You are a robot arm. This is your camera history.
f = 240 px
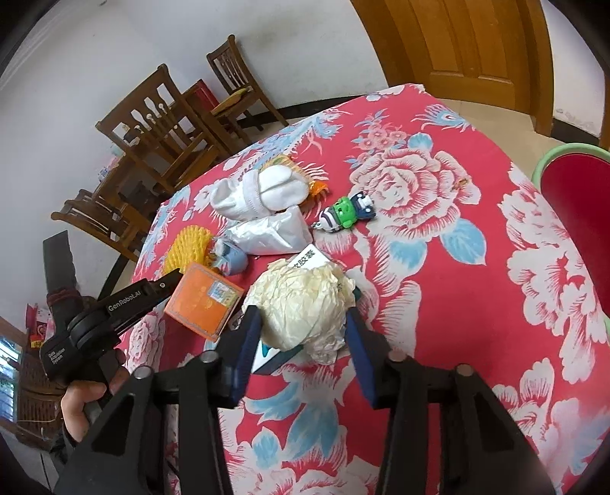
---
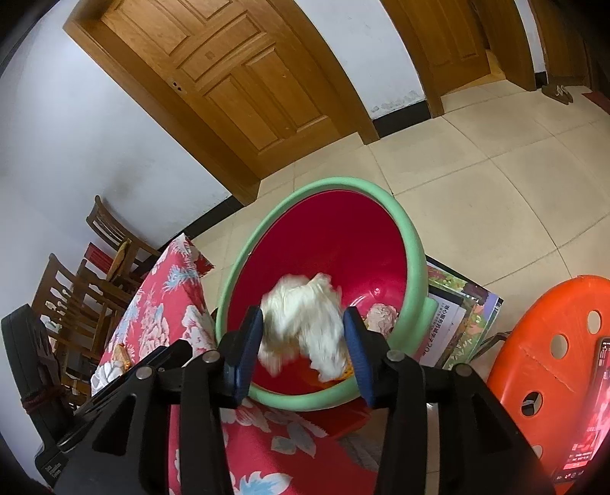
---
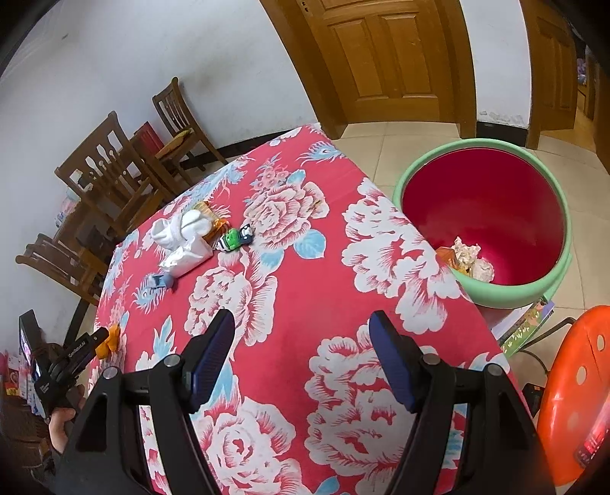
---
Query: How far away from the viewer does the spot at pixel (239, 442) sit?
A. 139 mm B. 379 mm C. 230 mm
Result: A. 139 mm
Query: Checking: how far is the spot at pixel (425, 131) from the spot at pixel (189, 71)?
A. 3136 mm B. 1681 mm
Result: B. 1681 mm
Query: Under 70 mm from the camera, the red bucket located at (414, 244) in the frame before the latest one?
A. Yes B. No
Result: B. No
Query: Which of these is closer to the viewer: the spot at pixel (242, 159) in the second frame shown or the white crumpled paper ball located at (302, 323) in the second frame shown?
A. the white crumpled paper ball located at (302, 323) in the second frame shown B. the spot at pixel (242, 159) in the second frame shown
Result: A. the white crumpled paper ball located at (302, 323) in the second frame shown
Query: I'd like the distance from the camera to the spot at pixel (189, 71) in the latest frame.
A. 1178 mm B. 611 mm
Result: A. 1178 mm
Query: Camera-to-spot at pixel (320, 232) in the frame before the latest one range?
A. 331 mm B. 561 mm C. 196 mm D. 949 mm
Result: A. 331 mm
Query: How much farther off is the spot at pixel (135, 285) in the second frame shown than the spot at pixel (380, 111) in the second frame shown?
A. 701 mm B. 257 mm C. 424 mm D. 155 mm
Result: C. 424 mm
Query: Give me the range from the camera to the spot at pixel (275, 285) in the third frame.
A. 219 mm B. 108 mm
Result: A. 219 mm
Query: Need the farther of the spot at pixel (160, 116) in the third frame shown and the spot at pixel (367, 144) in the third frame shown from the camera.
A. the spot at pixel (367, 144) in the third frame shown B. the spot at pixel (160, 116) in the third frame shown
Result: B. the spot at pixel (160, 116) in the third frame shown
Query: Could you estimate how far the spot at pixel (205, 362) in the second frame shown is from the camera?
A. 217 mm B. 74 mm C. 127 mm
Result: B. 74 mm
